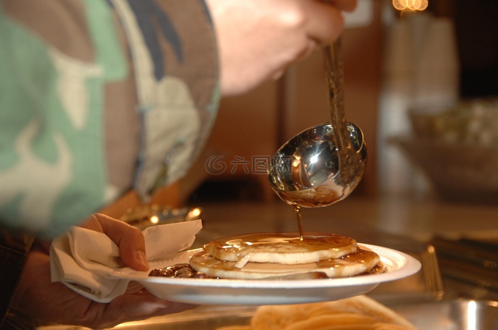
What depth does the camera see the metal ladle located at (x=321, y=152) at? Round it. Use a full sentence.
The metal ladle located at (x=321, y=152) sits 28 in from the camera.
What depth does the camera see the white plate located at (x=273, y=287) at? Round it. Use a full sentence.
The white plate located at (x=273, y=287) sits 24 in from the camera.
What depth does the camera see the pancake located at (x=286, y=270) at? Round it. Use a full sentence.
The pancake located at (x=286, y=270) sits 26 in from the camera.
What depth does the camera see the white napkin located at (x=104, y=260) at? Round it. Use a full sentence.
The white napkin located at (x=104, y=260) sits 30 in from the camera.
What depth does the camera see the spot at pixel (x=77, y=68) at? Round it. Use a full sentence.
The spot at pixel (x=77, y=68) sits 19 in from the camera.
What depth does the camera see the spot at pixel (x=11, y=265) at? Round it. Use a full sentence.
The spot at pixel (x=11, y=265) sits 30 in from the camera.
